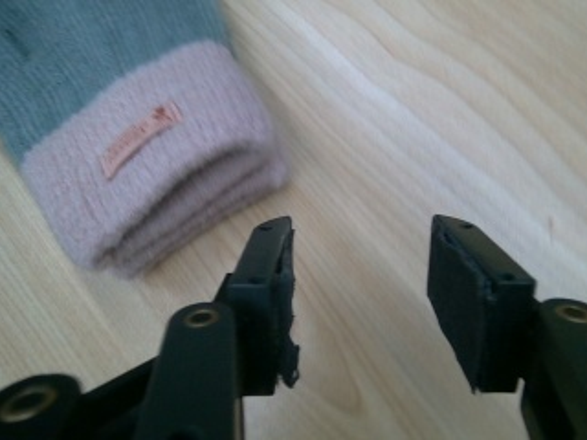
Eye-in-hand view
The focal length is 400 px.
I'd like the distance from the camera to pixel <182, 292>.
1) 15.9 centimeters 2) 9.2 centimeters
1
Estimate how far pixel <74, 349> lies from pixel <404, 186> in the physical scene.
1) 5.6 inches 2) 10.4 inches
1
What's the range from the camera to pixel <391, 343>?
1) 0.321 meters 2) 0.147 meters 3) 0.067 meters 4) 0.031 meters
2
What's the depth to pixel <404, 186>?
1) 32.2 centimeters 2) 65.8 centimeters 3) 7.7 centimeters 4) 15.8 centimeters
4
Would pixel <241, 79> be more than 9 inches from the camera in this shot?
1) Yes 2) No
2
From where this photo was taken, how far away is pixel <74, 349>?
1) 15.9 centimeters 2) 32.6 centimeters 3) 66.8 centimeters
1
